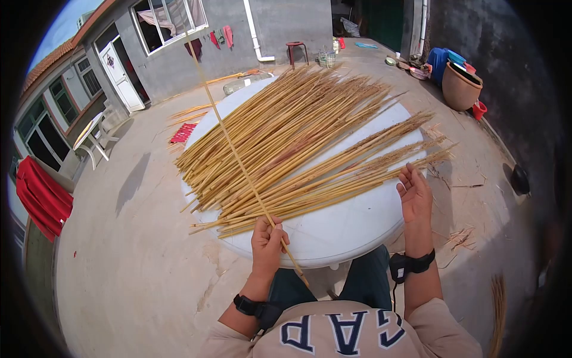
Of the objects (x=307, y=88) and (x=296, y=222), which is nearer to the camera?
(x=296, y=222)

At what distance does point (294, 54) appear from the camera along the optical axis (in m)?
2.582

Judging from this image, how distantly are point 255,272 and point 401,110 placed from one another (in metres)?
0.748

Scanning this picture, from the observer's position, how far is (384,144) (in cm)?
49.7

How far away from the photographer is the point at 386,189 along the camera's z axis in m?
0.427

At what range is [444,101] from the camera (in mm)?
1834

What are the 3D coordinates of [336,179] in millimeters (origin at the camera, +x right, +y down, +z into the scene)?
(125, 5, 454)

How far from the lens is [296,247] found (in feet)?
1.242

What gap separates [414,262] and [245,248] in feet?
1.218

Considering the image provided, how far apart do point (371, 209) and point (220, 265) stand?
39.95 inches

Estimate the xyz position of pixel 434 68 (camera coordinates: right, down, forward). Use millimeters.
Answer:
(2535, -1868, 1938)

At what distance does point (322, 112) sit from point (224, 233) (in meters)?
0.489

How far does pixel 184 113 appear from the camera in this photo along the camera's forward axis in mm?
2149

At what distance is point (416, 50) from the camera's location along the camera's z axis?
2504 millimetres

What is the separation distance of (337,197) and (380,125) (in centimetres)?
32.8

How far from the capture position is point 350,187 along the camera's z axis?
0.437 m

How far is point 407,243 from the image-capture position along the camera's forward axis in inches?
12.20

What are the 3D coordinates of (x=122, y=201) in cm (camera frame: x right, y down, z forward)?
(-183.5, 27.8, 140.7)

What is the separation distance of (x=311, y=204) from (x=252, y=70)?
297.0cm

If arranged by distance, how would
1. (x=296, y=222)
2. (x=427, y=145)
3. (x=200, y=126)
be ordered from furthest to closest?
(x=200, y=126) → (x=427, y=145) → (x=296, y=222)

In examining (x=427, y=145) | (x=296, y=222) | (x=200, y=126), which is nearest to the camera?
(x=296, y=222)

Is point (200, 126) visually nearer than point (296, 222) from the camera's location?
No
